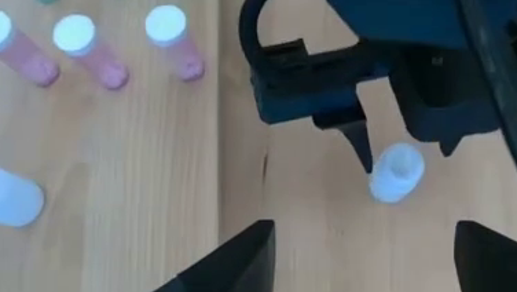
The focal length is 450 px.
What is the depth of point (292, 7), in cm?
41.2
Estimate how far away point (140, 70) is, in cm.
34.2
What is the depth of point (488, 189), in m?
0.366
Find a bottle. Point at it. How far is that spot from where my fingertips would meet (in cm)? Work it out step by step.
Where the fingertips would meet: at (363, 238), depth: about 10.9 cm
Bottle: at (398, 175), depth: about 31.7 cm
Ahead = object depth - fingertip depth = 31.7 - 10.9 = 20.8 cm
Right of the fingertips: about 4.5 cm
Down from the fingertips: about -0.9 cm
Straight-line distance = sqrt(ahead^2 + right^2 + down^2) = sqrt(20.8^2 + 4.5^2 + (-0.9)^2) = 21.3 cm
